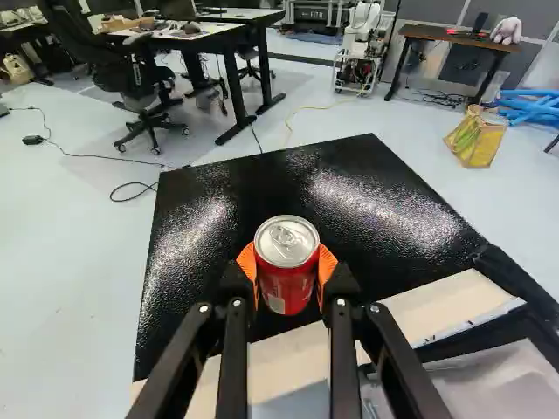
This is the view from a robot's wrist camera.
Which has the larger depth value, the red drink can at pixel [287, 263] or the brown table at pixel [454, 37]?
The brown table
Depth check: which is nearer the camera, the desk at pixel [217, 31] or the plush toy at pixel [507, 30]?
The desk
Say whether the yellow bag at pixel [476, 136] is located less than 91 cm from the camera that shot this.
No
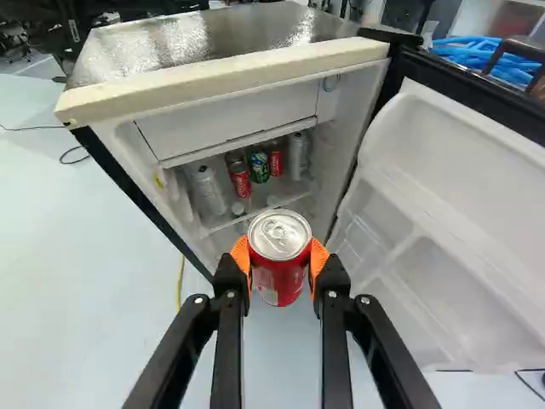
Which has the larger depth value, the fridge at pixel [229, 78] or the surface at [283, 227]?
The fridge at pixel [229, 78]
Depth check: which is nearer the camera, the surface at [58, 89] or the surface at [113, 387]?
The surface at [113, 387]
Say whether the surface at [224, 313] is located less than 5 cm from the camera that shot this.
No
